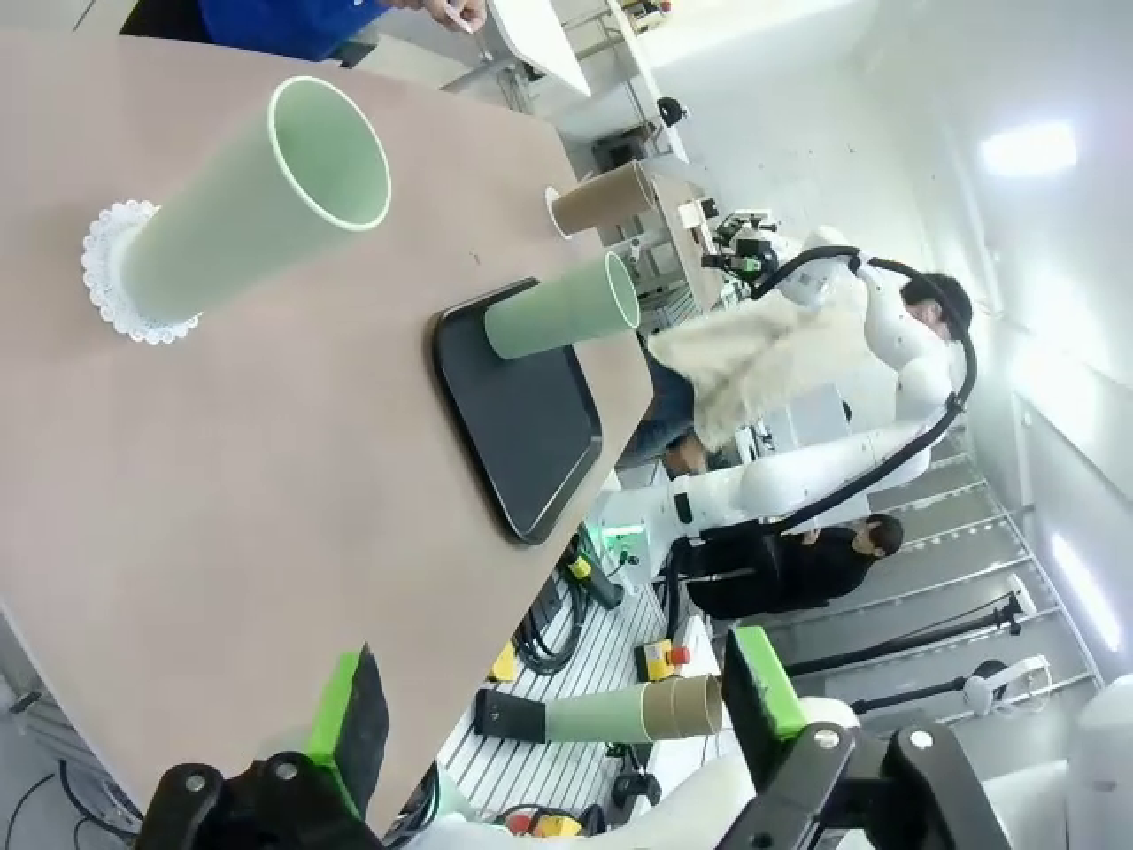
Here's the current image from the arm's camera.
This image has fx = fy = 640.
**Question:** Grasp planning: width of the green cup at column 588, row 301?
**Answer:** about 7.1 cm

